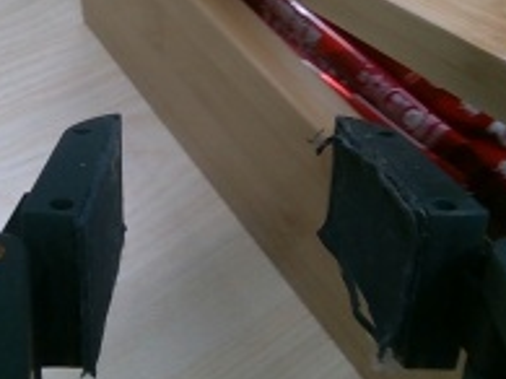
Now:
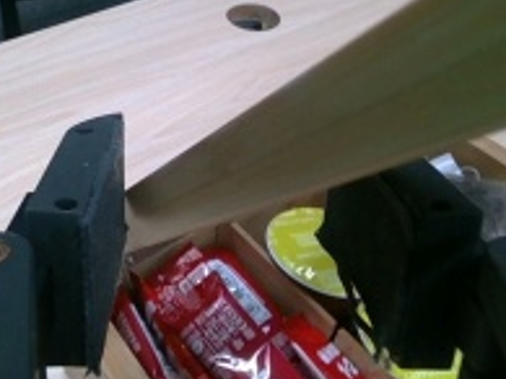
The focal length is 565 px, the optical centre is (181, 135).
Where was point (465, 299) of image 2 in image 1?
on the gripper
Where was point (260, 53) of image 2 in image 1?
out of view
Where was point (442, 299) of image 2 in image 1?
on the gripper
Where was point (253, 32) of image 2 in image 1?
out of view
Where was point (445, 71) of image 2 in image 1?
on the gripper
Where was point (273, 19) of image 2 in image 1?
out of view
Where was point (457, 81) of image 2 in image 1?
on the gripper
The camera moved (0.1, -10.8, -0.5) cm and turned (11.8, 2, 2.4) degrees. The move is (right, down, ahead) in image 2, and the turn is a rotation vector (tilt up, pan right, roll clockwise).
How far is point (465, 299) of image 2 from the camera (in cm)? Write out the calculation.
Match in image 1: it moves with the camera, so can't triangulate
Estimated depth ≈ 7.4 cm
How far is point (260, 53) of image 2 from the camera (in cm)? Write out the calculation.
Match in image 1: out of view, so can't triangulate
Estimated depth ≈ 48.0 cm
